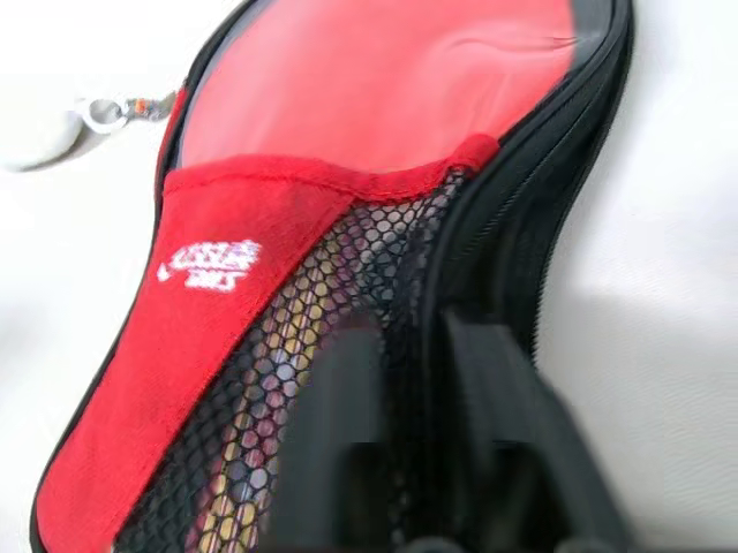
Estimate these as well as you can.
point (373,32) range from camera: 16 cm
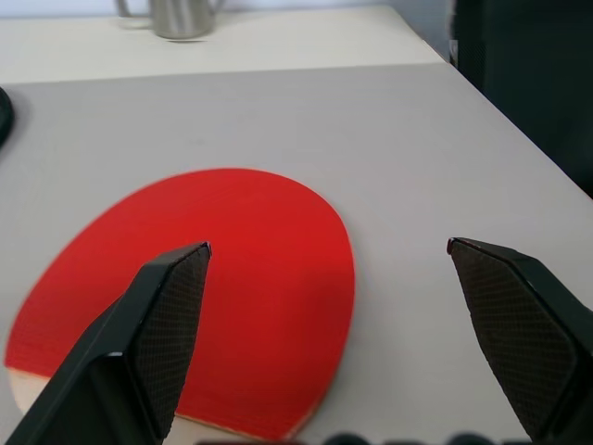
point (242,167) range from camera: 28 cm
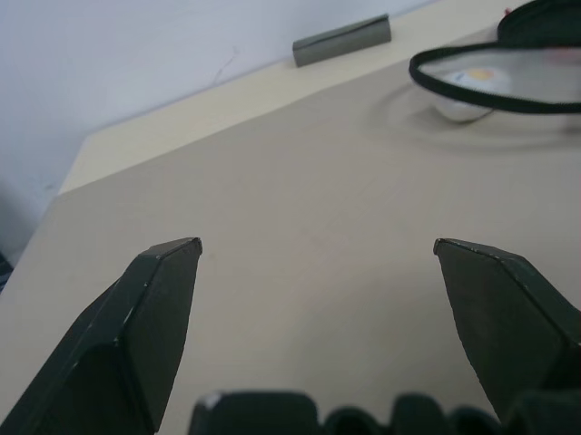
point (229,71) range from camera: 68 cm
